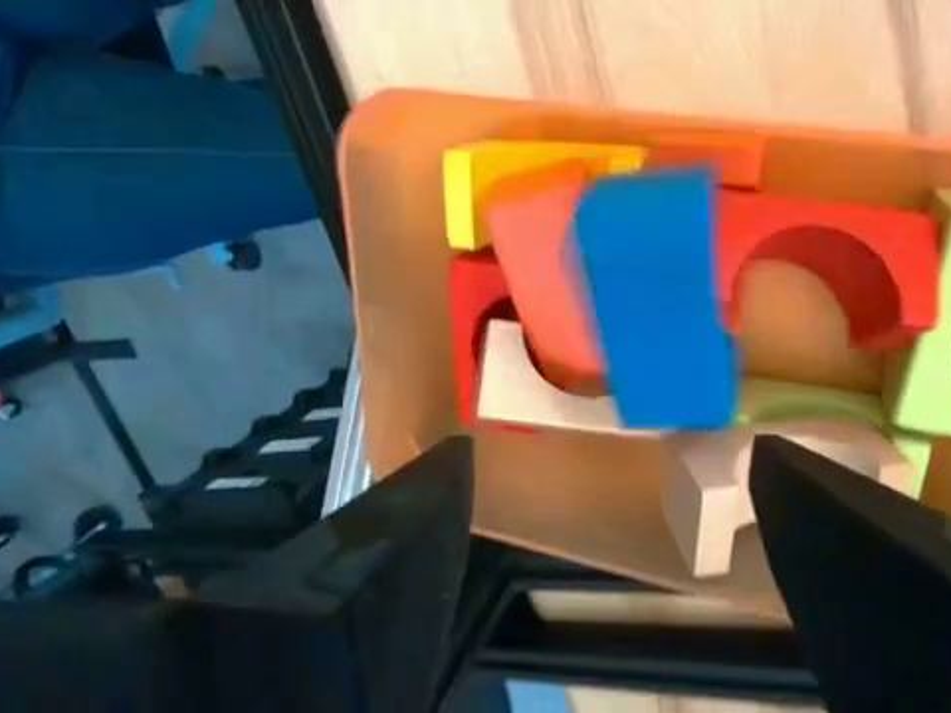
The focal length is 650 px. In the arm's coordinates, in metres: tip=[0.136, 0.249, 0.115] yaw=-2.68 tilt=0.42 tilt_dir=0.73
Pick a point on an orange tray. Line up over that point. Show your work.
Orange tray: at (377, 357)
Where the gripper would land: (699, 328)
Gap right in the image ≈ -0.093 m
Gap up in the image ≈ -0.023 m
Image right, in the arm's axes = (cos(yaw), sin(yaw)) = (cos(-2.68), sin(-2.68)) = (-0.895, -0.445)
Image up, in the arm's axes = (-sin(yaw), cos(yaw)) = (0.445, -0.895)
Move = gap right × image right + gap up × image up = -0.093 × (-0.895, -0.445) + (-0.023) × (0.445, -0.895) = (0.073, 0.062) m
Target = tip + move = (0.136, 0.249) + (0.073, 0.062) = (0.209, 0.311) m
Distance to move = √(0.073² + 0.062²) = 0.096 m
Lined up before the move (within 0.02 m)? 0.096 ≥ 0.02, so no
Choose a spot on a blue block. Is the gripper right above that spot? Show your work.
Blue block: at (654, 298)
Where the gripper would land: (699, 328)
Gap right in the image ≈ -0.011 m
Gap up in the image ≈ 0.007 m
Image right, in the arm's axes = (cos(yaw), sin(yaw)) = (cos(-2.68), sin(-2.68)) = (-0.895, -0.445)
Image up, in the arm's axes = (-sin(yaw), cos(yaw)) = (0.445, -0.895)
Move = gap right × image right + gap up × image up = -0.011 × (-0.895, -0.445) + 0.007 × (0.445, -0.895) = (0.013, -0.001) m
Target = tip + move = (0.136, 0.249) + (0.013, -0.001) = (0.149, 0.248) m
Distance to move = √(0.013² + (-0.001)²) = 0.013 m
Lined up (within 0.02 m)? 0.013 < 0.02, so yes
